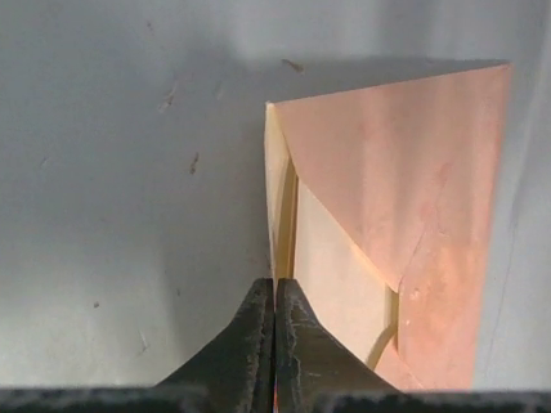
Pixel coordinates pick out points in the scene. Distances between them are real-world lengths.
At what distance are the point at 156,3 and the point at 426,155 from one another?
4.14 inches

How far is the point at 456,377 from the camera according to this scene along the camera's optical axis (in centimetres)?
23.8

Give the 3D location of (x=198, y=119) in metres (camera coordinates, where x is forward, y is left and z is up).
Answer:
(0.138, 0.019, 0.021)

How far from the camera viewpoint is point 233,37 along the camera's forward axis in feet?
0.45

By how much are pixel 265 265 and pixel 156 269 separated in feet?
0.11

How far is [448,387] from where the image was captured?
23.6cm

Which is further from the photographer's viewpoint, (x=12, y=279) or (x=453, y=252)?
(x=453, y=252)

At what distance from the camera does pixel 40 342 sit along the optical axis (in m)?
0.13

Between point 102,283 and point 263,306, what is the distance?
0.04 m

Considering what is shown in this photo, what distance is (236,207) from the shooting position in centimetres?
15.1

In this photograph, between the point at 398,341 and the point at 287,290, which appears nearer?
the point at 287,290

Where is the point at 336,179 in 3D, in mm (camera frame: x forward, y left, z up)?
(168, -19, 8)

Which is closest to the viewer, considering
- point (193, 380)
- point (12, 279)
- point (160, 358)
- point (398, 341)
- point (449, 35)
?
point (193, 380)

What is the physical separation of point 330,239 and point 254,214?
0.03m

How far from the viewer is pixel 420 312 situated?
0.691ft

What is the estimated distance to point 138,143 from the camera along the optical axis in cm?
13.0

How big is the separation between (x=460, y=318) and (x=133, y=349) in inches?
5.59

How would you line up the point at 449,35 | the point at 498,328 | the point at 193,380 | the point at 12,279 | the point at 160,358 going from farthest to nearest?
the point at 498,328 → the point at 449,35 → the point at 160,358 → the point at 12,279 → the point at 193,380

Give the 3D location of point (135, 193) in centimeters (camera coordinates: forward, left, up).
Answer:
(13.3, 3.3, 0.3)

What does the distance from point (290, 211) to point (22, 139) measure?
0.242ft

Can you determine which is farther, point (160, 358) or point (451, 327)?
point (451, 327)

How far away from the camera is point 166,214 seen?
0.458 ft

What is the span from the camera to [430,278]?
0.21m
